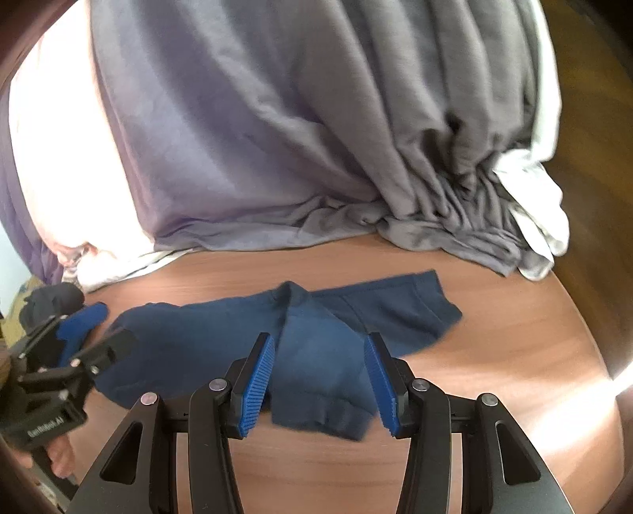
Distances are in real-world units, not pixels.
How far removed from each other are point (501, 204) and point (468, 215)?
55mm

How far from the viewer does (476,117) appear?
16.9 cm

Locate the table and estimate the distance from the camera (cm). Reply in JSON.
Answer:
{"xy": [495, 356], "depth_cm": 20.2}

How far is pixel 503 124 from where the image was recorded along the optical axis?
0.17 metres

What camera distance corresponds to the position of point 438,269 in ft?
1.04

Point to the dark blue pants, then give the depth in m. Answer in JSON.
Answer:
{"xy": [301, 348], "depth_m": 0.243}

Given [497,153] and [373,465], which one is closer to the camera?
[373,465]

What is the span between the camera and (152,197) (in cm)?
34.9

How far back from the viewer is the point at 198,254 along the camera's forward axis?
0.46 meters

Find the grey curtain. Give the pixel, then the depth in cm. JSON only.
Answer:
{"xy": [277, 119], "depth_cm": 26.1}

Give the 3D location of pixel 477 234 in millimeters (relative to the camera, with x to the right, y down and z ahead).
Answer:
(230, -56, 299)

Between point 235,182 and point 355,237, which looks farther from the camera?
point 355,237

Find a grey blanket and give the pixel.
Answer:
(277, 138)

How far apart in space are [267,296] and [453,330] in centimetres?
23.0

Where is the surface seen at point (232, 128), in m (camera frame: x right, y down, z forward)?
(-0.142, -0.237, 0.332)

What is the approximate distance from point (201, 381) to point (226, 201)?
0.29 meters

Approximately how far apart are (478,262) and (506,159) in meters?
0.16

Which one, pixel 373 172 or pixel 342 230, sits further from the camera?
pixel 342 230

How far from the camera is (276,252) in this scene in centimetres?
41.2

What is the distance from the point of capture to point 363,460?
153 millimetres

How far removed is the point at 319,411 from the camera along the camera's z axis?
191 mm
